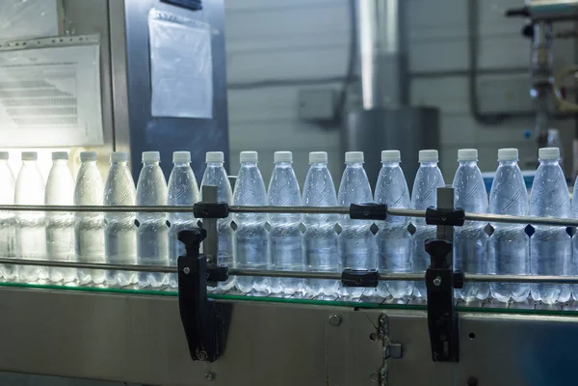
I wonder if point 65,75 is further away from the camera than the black plastic bracket at 197,302. Write 1 for yes and 0 for no. 1
I wonder if the plastic water bottle at 549,236 is further away from the camera than point 87,59. Write 1 for yes and 0 for no. 0
I'd like the distance from the camera to point 167,241. Close to 1.60 metres.
